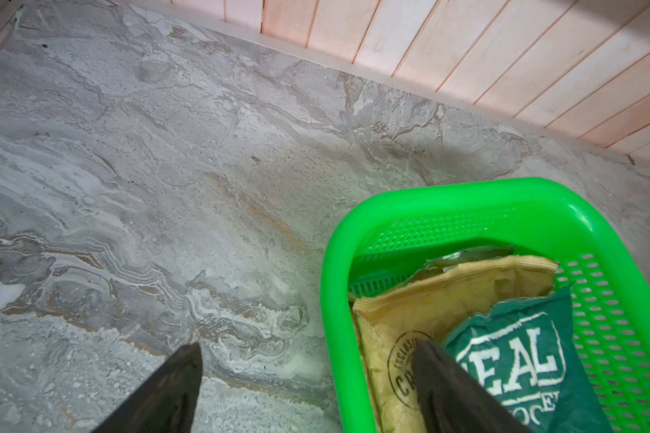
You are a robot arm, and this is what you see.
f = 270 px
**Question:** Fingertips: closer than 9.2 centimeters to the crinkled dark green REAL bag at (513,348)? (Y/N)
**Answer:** N.

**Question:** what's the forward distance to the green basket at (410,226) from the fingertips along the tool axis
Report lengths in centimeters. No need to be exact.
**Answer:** 11

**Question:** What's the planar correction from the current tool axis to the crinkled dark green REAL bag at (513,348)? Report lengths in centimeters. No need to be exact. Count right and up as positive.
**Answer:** 15, -9

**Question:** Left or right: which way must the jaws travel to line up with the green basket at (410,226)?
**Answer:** right

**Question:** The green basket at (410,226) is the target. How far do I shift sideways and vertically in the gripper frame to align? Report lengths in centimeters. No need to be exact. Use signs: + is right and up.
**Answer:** 8, -2

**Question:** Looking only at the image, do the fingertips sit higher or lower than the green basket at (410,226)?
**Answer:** Lower.

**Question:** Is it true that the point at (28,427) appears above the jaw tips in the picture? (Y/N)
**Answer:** N.

